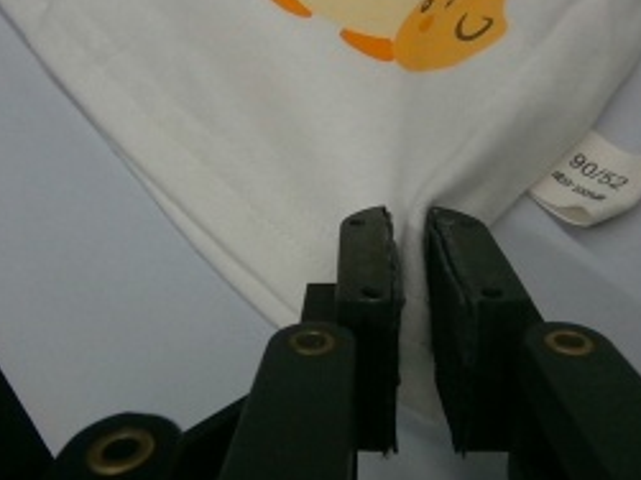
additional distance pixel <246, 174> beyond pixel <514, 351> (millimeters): 50
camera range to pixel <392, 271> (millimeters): 81
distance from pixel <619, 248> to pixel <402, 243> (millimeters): 45
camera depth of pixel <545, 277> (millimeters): 108
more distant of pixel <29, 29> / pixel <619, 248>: pixel <29, 29>
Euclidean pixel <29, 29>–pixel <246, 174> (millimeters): 99
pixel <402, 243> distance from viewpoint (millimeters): 98
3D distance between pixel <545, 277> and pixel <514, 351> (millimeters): 41
